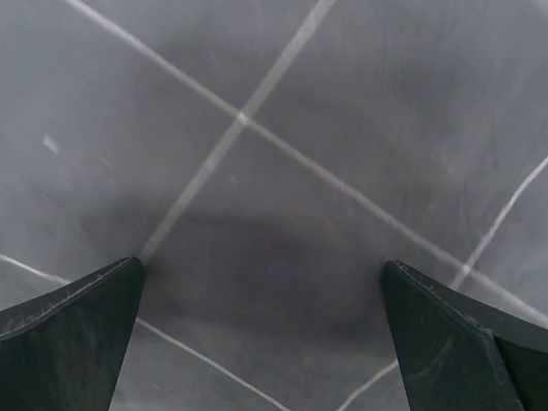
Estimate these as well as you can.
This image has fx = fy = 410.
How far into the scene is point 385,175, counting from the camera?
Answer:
approximately 142 mm
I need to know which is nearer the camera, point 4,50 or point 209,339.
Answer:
point 4,50
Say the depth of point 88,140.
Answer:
approximately 132 mm
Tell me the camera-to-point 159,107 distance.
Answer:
approximately 131 mm
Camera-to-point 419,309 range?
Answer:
approximately 111 mm
